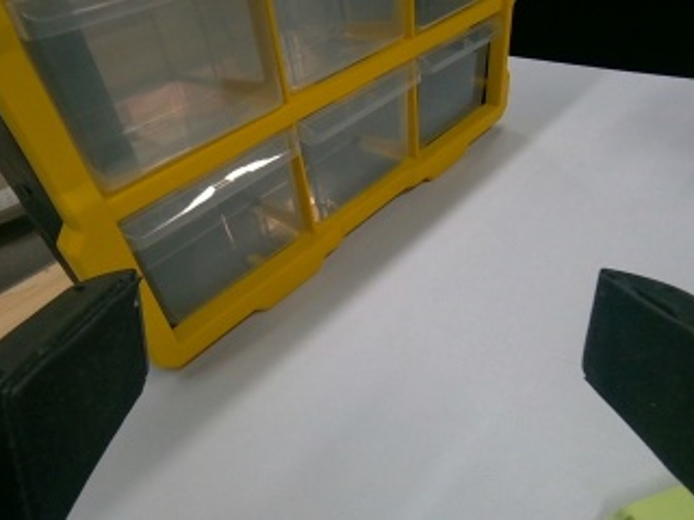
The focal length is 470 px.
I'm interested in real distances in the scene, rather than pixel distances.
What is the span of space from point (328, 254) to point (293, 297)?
4.8 centimetres

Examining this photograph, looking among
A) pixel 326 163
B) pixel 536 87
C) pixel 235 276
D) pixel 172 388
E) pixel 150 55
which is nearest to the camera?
pixel 150 55

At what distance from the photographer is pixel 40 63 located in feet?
0.562

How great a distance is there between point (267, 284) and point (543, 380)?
169mm

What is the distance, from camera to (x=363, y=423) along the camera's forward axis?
0.806ft

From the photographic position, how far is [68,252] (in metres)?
0.202

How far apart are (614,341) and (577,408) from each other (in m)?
0.179

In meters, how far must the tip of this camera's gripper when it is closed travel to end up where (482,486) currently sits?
0.152

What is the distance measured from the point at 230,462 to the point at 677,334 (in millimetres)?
215

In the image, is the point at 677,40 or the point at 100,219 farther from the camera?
the point at 677,40

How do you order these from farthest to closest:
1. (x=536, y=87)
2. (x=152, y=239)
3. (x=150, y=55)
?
(x=536, y=87) → (x=152, y=239) → (x=150, y=55)

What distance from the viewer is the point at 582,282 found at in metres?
0.306

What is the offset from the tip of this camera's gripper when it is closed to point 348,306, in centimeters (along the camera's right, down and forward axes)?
(-0.2, 2.3, 19.7)

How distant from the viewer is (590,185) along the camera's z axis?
383mm

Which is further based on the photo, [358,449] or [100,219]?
[358,449]

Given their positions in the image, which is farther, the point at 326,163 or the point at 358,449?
the point at 326,163

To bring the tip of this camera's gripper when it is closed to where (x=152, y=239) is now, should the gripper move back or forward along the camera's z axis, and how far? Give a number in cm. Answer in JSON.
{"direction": "forward", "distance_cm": 11.5}

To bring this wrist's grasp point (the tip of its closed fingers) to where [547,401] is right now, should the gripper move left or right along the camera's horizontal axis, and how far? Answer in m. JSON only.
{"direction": "right", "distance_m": 0.100}

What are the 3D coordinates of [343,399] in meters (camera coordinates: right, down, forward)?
(-0.002, 0.077, 0.258)

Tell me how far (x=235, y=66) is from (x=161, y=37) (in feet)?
0.143

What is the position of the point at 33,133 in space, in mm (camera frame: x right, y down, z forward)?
(-122, -49, 174)

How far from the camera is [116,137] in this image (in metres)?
0.207

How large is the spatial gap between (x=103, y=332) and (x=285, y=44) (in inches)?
9.06

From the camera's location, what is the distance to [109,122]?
201mm

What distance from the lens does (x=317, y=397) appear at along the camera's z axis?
260mm

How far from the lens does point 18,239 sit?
4.984 ft

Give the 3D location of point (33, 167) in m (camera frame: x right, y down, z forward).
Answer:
(-0.131, -0.038, 0.187)
